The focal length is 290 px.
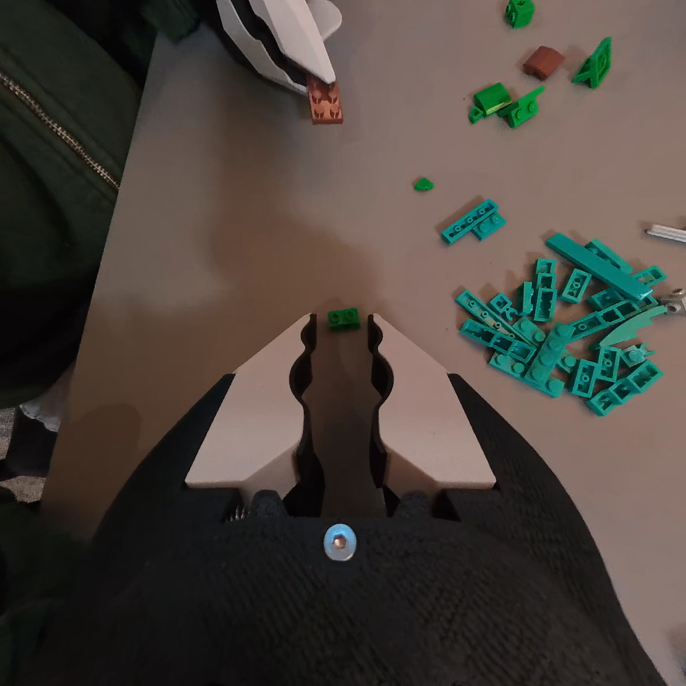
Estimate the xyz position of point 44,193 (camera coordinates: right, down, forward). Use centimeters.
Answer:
(-19.4, -9.7, 18.7)

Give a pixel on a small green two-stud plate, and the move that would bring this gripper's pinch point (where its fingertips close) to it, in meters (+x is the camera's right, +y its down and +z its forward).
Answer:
(343, 319), offset (0.001, 0.001, -0.001)

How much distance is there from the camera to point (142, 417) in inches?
6.52

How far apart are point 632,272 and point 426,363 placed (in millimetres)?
127

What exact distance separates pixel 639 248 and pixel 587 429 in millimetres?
95

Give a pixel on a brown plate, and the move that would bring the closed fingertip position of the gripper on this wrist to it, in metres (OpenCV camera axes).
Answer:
[326, 104], offset (-0.008, -0.109, -0.006)

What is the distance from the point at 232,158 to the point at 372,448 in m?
0.216

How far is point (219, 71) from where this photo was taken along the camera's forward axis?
223 mm

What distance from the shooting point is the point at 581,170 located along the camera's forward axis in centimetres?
15.8

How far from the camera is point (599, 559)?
0.052 m

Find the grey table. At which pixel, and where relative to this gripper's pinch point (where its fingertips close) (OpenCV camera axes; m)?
(241, 222), offset (-0.066, -0.064, 0.033)

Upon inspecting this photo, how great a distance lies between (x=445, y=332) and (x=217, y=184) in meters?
0.180

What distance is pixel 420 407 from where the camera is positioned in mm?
82

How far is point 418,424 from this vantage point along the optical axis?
7.7cm

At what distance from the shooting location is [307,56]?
0.140 m

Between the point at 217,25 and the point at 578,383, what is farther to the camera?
the point at 217,25

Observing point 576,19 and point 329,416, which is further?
point 576,19

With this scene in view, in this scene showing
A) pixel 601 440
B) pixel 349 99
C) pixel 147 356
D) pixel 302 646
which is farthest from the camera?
pixel 349 99

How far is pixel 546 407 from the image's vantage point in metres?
0.134

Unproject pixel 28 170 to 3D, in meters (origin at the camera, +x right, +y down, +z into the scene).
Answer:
(-0.192, -0.105, 0.176)
